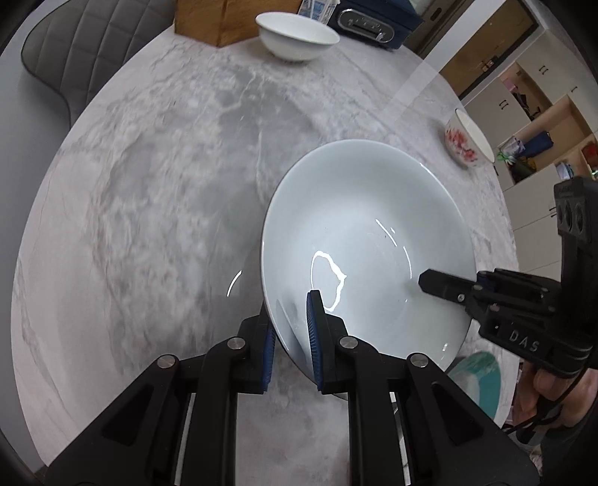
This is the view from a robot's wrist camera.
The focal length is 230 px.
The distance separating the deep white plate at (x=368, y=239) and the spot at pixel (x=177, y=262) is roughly 6 inches.
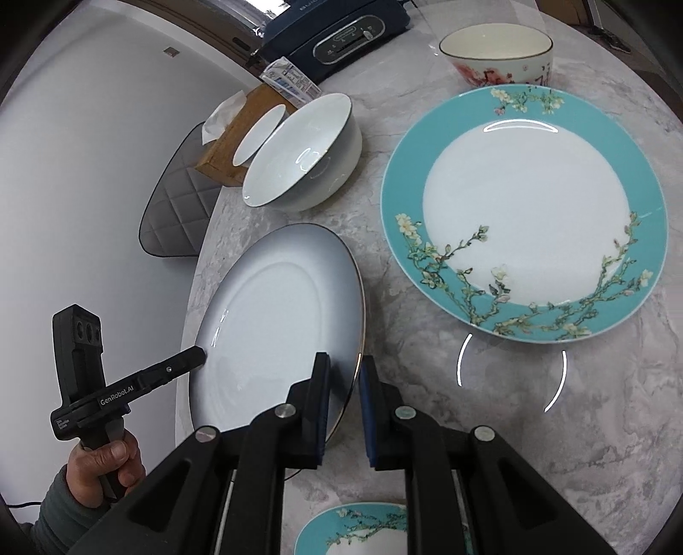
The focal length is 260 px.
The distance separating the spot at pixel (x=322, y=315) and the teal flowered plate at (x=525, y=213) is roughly 6 inches.
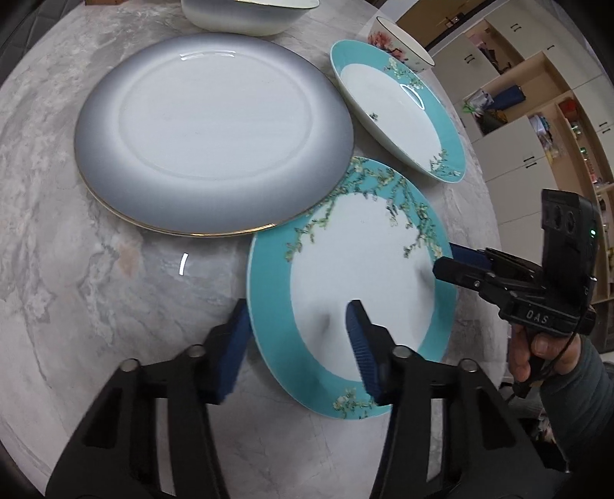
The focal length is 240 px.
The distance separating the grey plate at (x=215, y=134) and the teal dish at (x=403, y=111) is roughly 9 inches.
